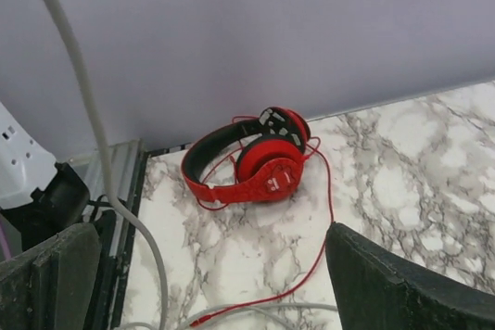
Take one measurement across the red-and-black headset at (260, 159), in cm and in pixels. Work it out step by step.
Physical span ≈ 17.7 cm
Endpoints: (189, 189), (307, 140)
Span in the image = √((307 - 189)² + (189 - 140)²) = 128 px
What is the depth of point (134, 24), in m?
0.628
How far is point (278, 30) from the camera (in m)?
0.642
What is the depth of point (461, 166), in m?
0.520
